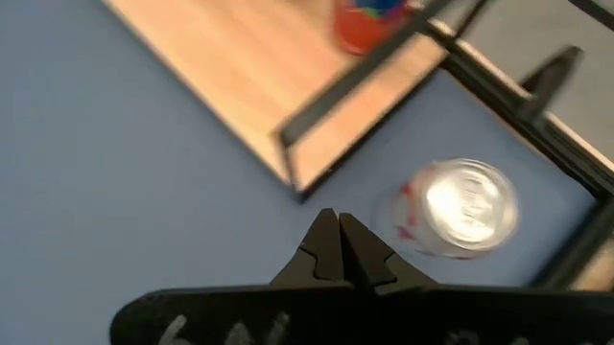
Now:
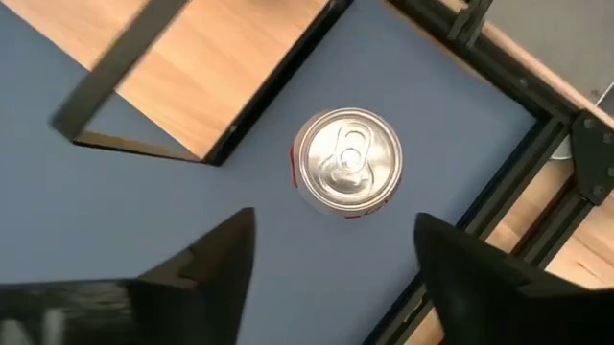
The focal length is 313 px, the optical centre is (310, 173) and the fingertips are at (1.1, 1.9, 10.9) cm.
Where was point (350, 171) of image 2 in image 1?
[472, 212]
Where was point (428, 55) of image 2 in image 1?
[495, 131]
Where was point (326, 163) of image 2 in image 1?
[453, 202]
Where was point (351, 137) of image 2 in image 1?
[472, 184]
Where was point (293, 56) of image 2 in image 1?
[384, 114]
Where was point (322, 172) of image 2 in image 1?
[447, 208]
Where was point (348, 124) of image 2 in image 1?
[469, 174]
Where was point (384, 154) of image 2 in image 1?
[501, 203]
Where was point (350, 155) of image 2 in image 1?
[472, 199]
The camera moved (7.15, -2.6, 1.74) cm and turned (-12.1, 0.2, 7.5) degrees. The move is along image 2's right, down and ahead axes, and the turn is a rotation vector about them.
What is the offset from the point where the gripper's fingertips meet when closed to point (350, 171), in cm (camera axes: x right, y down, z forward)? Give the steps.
In image 1: (472, 212)
Lens distortion: small
Without the rotation = (472, 212) rotated by (12.1, -0.2, -7.5) degrees = (471, 124)
Shift in x = 471 - 350 = 121 px
Pixels from centre = 471 - 310 = 161 px
Depth = (focal length * move right - pixels from centre * move ahead) / shift = (313 * 7.15 - 161 * 1.74) / 121 = (2237.95 - 280.14) / 121 = 1957.81 / 121 = 16.2 cm
Right of the camera = (x - centre x) * depth / focal length = (350 - 310) * 16.2 / 313 = 2.1 cm
Down from the camera = (y - centre y) * depth / focal length = (171 - 173) * 16.2 / 313 = -0.1 cm
From the fingertips = (right, down, depth) - fingertips = (2.1, -0.1, 16.2) - (1.1, 1.9, 10.9) = (1.0, -2.0, 5.3) cm
Is that point where the fingertips would close? no
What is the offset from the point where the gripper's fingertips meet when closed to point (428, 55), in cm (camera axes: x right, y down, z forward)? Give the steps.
In image 1: (495, 131)
Lens distortion: small
Without the rotation = (495, 131) rotated by (12.1, -0.2, -7.5) degrees = (493, 35)
Shift in x = 493 - 428 = 65 px
Pixels from centre = 493 - 310 = 183 px
Depth = (focal length * move right - pixels from centre * move ahead) / shift = (313 * 7.15 - 183 * 1.74) / 65 = (2237.95 - 318.42) / 65 = 1919.53 / 65 = 29.5 cm
Right of the camera: about 11.2 cm
Down from the camera: about -11.3 cm
From the fingertips = (right, down, depth) - fingertips = (11.2, -11.3, 29.5) - (1.1, 1.9, 10.9) = (10.1, -13.2, 18.6) cm
Is that point where the fingertips would close? no
